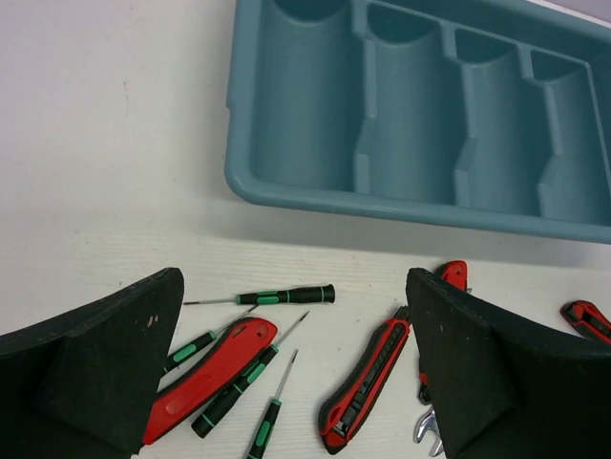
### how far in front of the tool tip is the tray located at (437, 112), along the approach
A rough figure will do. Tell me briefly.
Around 32cm forward.

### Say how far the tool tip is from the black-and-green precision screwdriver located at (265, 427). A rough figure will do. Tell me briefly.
Around 25cm, I'd say.

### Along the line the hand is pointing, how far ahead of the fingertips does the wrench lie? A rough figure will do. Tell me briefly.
Close to 1cm.

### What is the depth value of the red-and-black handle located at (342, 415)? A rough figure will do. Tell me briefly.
Somewhere near 35cm.

